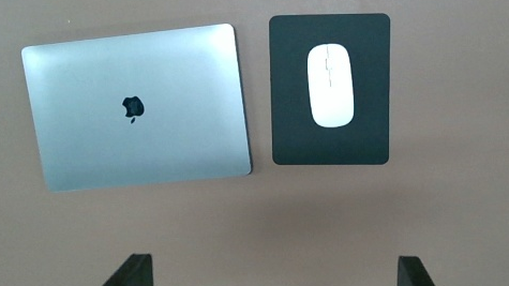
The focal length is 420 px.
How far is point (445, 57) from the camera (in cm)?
55.7
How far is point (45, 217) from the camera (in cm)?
61.2
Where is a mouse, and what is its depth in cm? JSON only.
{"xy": [328, 65], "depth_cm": 56.2}
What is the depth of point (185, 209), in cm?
60.0
